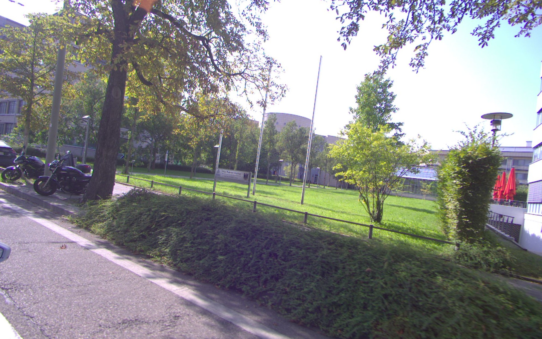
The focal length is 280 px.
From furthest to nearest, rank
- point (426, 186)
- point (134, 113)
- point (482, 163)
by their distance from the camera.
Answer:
point (426, 186) > point (134, 113) > point (482, 163)

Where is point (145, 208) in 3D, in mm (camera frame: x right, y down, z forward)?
(-2583, 623, 5689)

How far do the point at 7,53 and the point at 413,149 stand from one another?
631 inches

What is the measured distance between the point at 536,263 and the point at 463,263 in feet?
9.34

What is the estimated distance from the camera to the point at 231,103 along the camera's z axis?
25.6 ft

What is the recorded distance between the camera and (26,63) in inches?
466

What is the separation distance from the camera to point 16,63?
10886mm

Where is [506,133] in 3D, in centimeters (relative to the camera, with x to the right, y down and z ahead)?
(650, -116, 774)

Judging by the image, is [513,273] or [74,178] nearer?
[513,273]

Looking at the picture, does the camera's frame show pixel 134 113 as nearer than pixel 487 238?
No

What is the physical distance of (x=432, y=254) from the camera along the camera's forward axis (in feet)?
23.0

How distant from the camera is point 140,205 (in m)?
6.03

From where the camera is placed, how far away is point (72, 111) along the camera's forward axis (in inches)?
938

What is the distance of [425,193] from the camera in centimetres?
4669

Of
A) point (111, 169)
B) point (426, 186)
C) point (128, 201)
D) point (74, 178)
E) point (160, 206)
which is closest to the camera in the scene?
point (160, 206)

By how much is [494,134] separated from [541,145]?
22286 millimetres

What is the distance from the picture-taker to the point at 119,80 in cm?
799

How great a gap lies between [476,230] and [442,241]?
1564 millimetres

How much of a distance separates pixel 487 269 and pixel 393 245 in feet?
6.75

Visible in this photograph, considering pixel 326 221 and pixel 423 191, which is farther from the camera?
pixel 423 191

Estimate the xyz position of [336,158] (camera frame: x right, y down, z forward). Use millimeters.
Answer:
(2628, -741, 11429)

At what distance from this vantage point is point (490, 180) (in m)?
7.16

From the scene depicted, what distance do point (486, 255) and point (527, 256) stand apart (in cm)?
364
